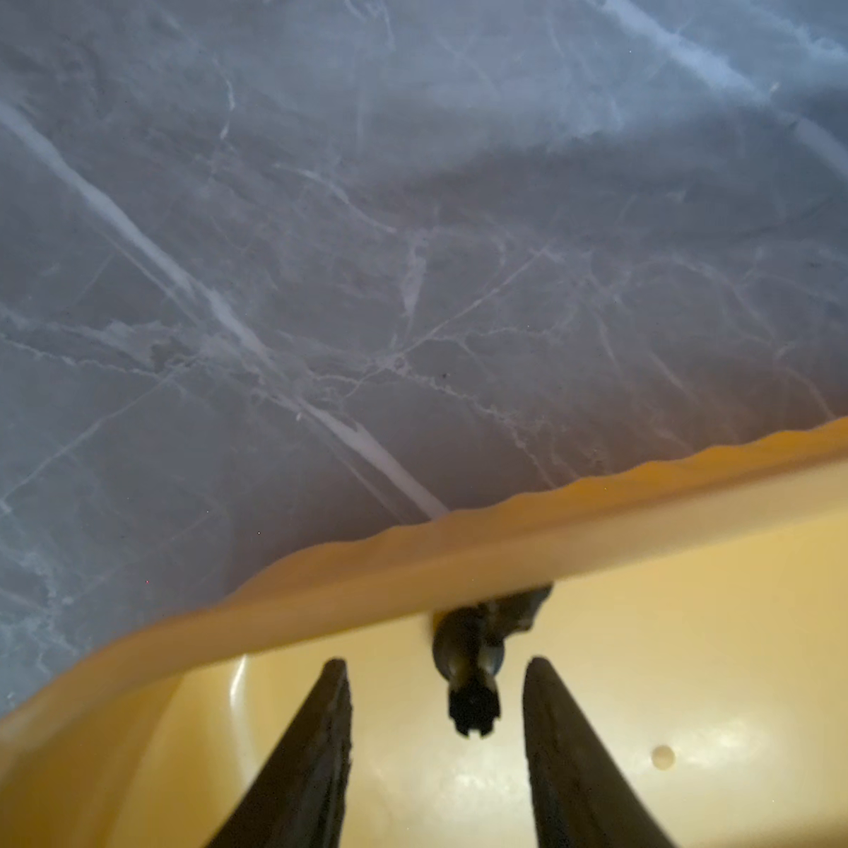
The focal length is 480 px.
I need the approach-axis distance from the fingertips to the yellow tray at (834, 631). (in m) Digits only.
0.022

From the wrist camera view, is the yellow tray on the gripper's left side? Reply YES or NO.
NO

